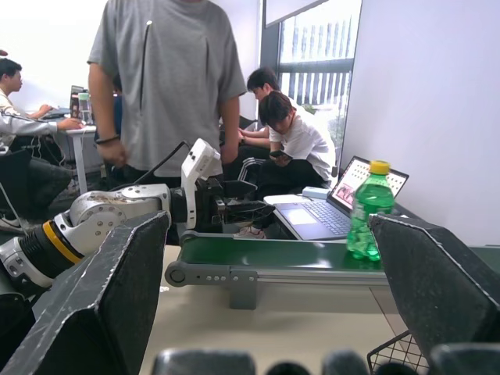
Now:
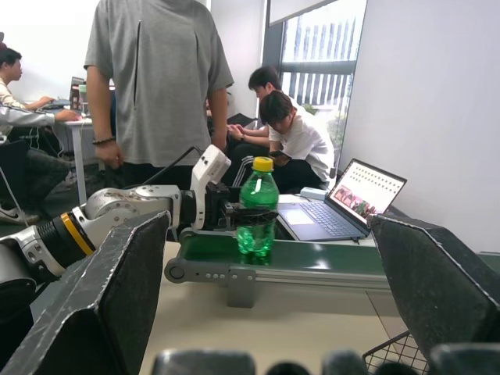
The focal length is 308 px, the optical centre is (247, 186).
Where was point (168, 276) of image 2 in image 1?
[169, 279]
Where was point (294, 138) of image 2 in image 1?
[294, 138]
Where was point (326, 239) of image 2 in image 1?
[329, 238]
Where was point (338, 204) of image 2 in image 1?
[341, 202]
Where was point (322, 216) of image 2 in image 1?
[324, 215]
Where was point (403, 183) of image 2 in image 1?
[405, 178]
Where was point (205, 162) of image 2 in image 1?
moved
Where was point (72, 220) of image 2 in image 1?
moved
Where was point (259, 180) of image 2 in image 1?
moved
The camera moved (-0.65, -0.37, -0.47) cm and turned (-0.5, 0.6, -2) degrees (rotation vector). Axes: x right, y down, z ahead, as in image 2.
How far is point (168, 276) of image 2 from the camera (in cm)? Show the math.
In image 1: (169, 279)
Lens distortion: small
With the camera's turn undone = (169, 279) rotated by (0.5, -0.6, 2) degrees = (163, 273)
Shift in x = 163 - 168 = -5 px, too small to triangulate
Estimated depth ≈ 43.0 cm
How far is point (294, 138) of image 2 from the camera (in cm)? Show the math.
In image 1: (294, 138)
Lens distortion: small
With the camera's turn undone = (294, 138) rotated by (0.5, -0.6, 2) degrees = (292, 137)
Shift in x = 292 - 294 = -2 px, too small to triangulate
Estimated depth ≈ 164.8 cm
